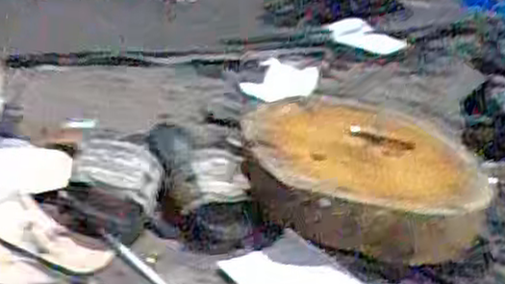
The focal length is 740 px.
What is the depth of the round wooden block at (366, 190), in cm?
102.4
